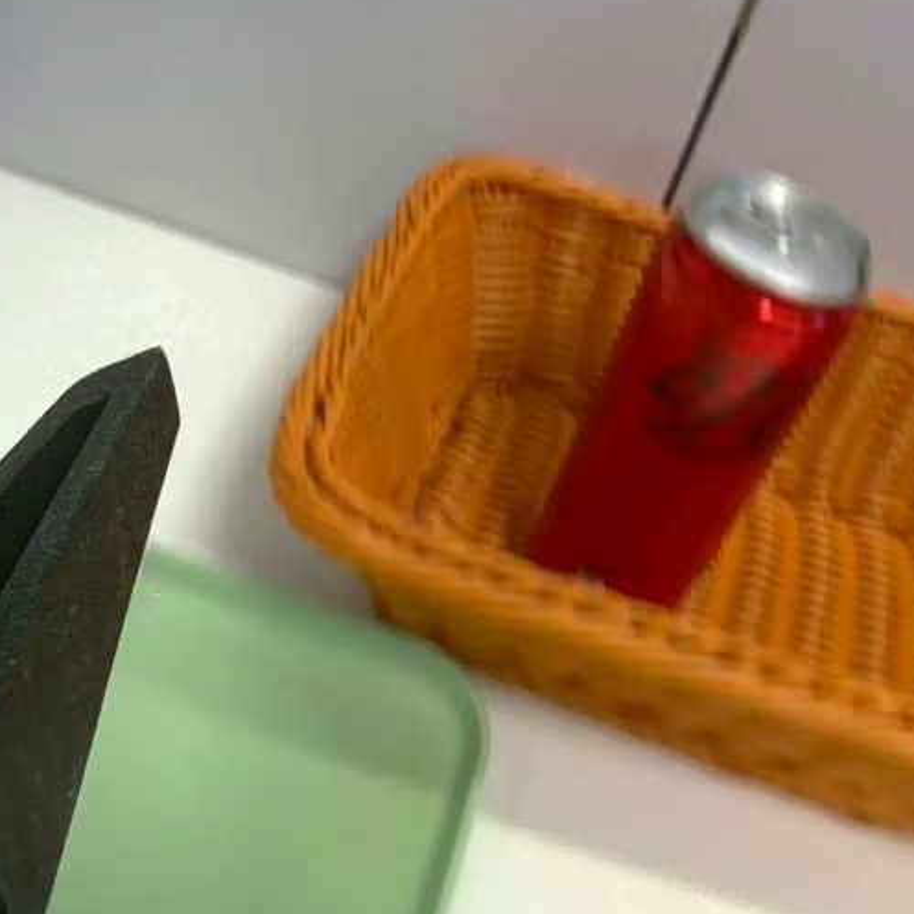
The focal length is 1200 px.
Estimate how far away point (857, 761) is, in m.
0.344
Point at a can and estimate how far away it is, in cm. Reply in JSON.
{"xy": [747, 304], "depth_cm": 29.4}
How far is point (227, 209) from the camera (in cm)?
48.9
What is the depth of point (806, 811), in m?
0.381
